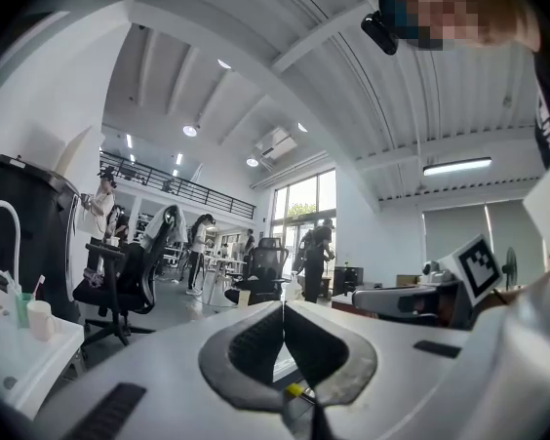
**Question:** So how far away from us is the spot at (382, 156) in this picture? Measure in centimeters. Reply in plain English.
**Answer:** The depth of the spot at (382, 156) is 190.2 centimeters.

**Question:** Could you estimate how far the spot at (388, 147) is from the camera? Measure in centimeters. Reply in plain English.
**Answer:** The distance between the lens and the spot at (388, 147) is 180.7 centimeters.

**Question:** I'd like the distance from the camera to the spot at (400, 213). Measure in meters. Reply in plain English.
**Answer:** Looking through the camera, the spot at (400, 213) is about 3.130 meters away.

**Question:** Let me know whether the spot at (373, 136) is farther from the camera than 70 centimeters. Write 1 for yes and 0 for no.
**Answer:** 1

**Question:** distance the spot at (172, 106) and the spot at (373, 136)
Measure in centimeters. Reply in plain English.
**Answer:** A string stretched from the spot at (172, 106) to the spot at (373, 136) would measure 693.5 centimeters.

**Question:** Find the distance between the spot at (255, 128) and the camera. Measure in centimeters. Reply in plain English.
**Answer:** The z-distance from the camera to the spot at (255, 128) is 527.0 centimeters.

